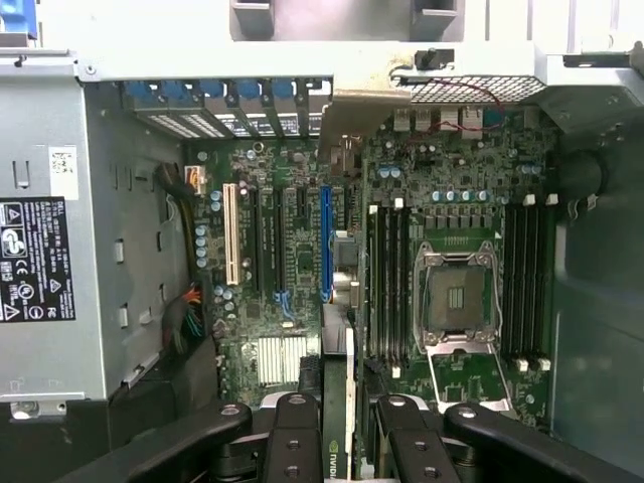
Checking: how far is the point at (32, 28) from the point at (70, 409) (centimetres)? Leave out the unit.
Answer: 19.8
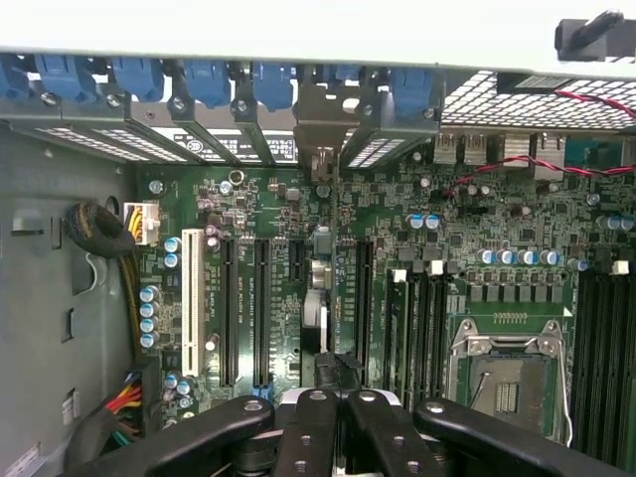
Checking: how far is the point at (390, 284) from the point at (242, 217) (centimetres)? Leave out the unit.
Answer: 9.9
